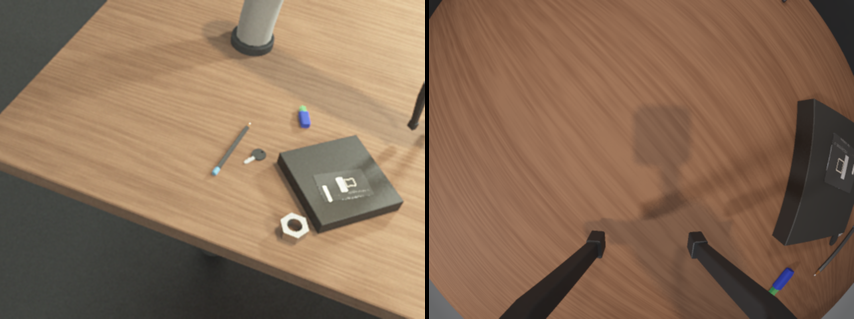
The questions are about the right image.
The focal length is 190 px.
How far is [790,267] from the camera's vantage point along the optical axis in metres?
0.171

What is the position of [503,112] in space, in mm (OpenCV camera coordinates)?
(-138, -47, 146)

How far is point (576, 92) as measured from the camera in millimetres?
144

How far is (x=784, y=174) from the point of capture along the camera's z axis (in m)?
0.153

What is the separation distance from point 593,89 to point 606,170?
69 millimetres

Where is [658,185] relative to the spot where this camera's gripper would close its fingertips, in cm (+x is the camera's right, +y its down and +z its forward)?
(1.0, -4.1, 2.2)

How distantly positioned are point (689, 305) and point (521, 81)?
1.018 feet

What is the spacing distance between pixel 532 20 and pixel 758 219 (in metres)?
0.314

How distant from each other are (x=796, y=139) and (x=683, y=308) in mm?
235

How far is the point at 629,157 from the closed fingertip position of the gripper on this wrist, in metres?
0.068

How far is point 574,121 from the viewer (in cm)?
14.7

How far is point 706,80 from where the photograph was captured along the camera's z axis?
14.2 cm

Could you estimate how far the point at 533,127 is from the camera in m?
0.148

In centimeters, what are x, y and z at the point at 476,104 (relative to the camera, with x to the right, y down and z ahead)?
(-18.4, -6.1, 14.4)

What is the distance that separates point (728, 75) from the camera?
14.1 centimetres

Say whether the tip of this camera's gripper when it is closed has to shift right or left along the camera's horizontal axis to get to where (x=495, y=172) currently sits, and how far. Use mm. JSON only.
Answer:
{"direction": "left", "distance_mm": 158}

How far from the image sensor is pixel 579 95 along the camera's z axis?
144mm

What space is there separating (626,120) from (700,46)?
3.68 inches

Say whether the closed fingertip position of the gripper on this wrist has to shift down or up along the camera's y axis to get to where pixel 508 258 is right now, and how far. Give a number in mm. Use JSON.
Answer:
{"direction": "down", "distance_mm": 62}

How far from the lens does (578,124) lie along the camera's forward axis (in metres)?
0.148

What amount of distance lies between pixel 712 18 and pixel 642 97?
109mm

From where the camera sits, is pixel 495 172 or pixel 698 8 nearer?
pixel 698 8

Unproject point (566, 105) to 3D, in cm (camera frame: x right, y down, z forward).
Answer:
(-6.4, -4.6, 14.5)

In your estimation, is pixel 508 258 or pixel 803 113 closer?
pixel 803 113
